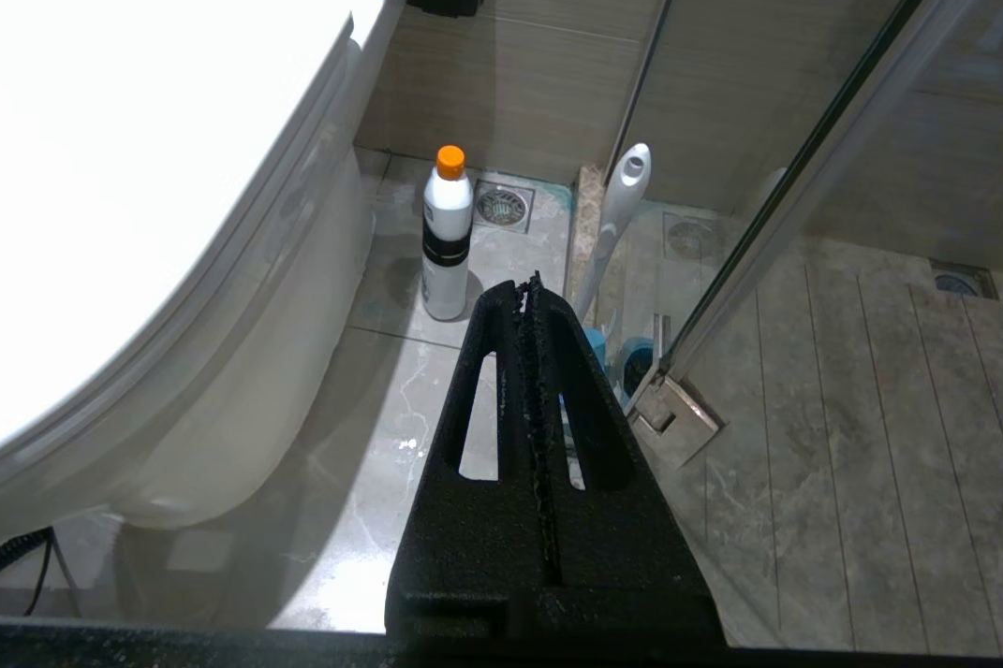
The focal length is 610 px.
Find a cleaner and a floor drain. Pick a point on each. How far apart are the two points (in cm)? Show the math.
Cleaner: pixel (448, 187), depth ≈ 67.2 cm
Floor drain: pixel (502, 201), depth ≈ 97.0 cm
Gap across the image ≈ 9.6 cm
Depth gap = 97.0 − 67.2 = 29.8 cm
Straight-line distance = √(gap across the image² + depth gap²) = √(9.6² + 29.8²) = 31.3 cm
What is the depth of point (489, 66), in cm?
84.5
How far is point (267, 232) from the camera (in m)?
0.443
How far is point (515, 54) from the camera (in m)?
0.824
